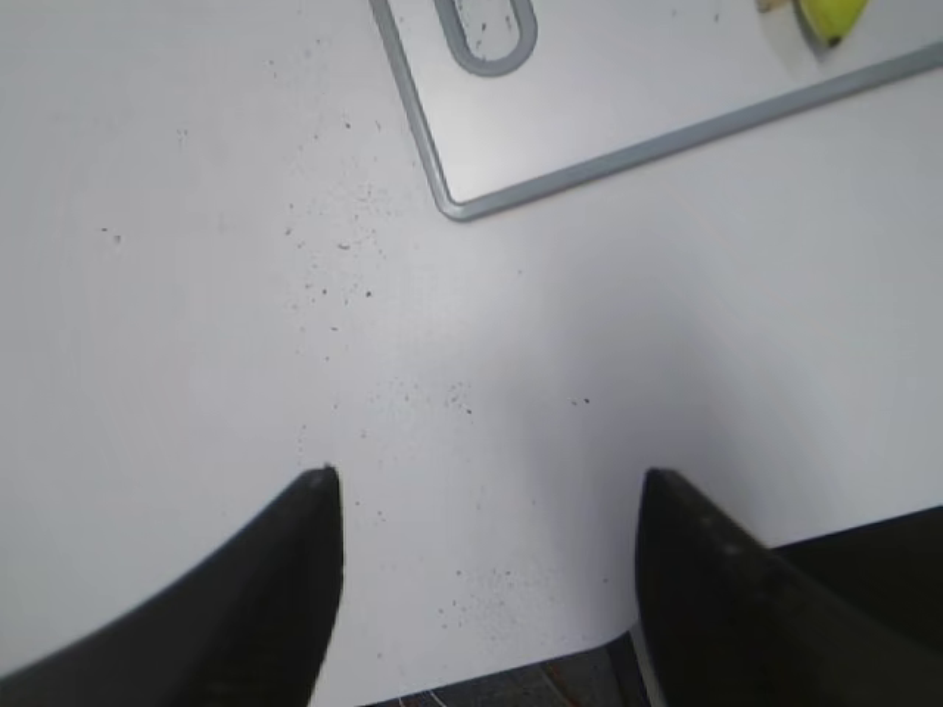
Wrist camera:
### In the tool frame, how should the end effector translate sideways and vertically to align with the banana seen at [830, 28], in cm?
right 13.7, up 8.3

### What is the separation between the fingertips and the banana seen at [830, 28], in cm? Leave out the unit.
26.7

